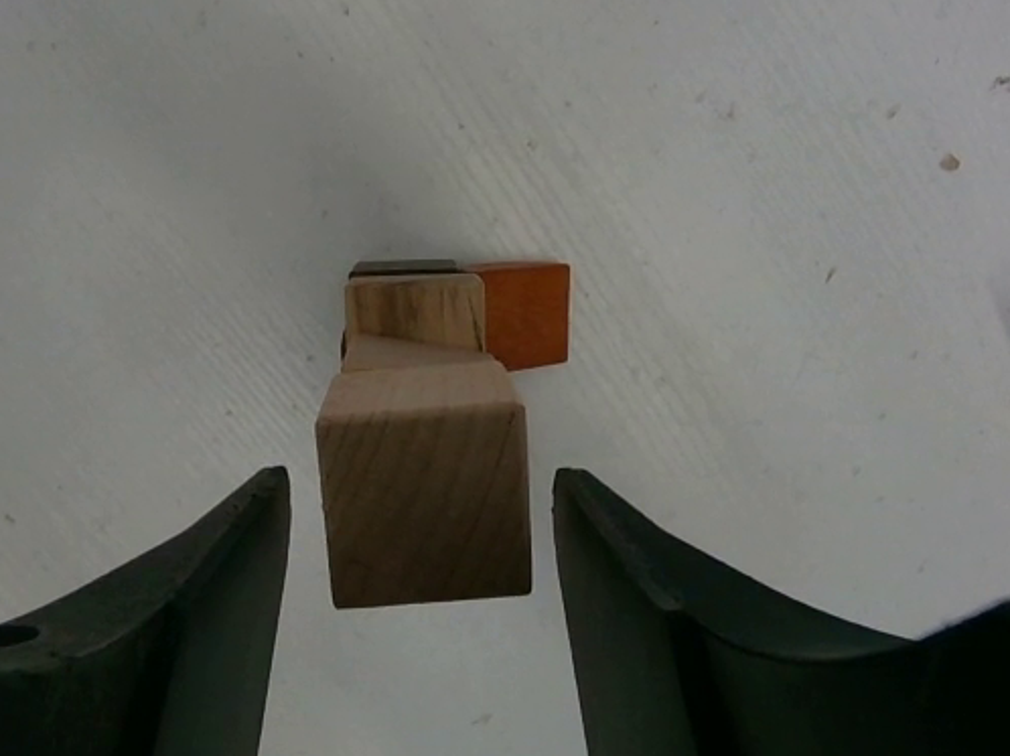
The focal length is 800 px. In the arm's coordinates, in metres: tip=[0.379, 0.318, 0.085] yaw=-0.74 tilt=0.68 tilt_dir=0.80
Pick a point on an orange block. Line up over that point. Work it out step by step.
Orange block: at (528, 294)
Spot straight below the gripper: (426, 465)
Offset right in the picture ~ 0.030 m
Offset up in the picture ~ 0.023 m
Picture right, in the arm's axes = (cos(yaw), sin(yaw)) = (cos(-0.74), sin(-0.74)) = (0.738, -0.674)
Picture up, in the arm's axes = (-sin(yaw), cos(yaw)) = (0.674, 0.738)
Move = offset right * picture right + offset up * picture up = 0.030 * (0.738, -0.674) + 0.023 * (0.674, 0.738) = (0.038, -0.003) m
Goal = tip + move = (0.379, 0.318) + (0.038, -0.003) = (0.417, 0.315) m
Length of the move = sqrt(0.038**2 + (-0.003)**2) = 0.038 m
Lined up to begin with (within 0.02 m)? 0.038 >= 0.02, so no
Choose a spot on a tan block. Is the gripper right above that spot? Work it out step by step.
Tan block: at (420, 442)
Spot straight below the gripper: (426, 465)
Offset right in the picture ~ -0.001 m
Offset up in the picture ~ 0.015 m
Picture right, in the arm's axes = (cos(yaw), sin(yaw)) = (cos(-0.74), sin(-0.74)) = (0.738, -0.674)
Picture up, in the arm's axes = (-sin(yaw), cos(yaw)) = (0.674, 0.738)
Move = offset right * picture right + offset up * picture up = -0.001 * (0.738, -0.674) + 0.015 * (0.674, 0.738) = (0.009, 0.012) m
Goal = tip + move = (0.379, 0.318) + (0.009, 0.012) = (0.388, 0.330) m
Length of the move = sqrt(0.009**2 + 0.012**2) = 0.015 m
Lined up (within 0.02 m)? 0.015 < 0.02, so yes
